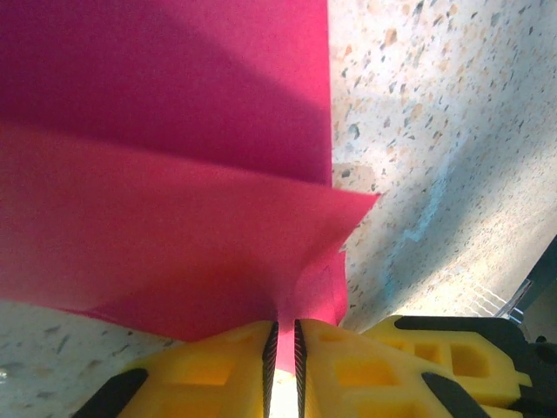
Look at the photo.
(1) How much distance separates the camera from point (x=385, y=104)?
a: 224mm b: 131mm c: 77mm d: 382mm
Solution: c
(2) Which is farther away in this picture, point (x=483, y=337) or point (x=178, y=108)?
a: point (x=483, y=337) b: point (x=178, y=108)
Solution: a
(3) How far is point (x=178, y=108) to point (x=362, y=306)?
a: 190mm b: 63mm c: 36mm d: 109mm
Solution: d
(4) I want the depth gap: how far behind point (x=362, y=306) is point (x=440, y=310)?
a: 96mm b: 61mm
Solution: a
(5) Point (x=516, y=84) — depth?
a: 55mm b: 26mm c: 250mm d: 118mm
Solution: d
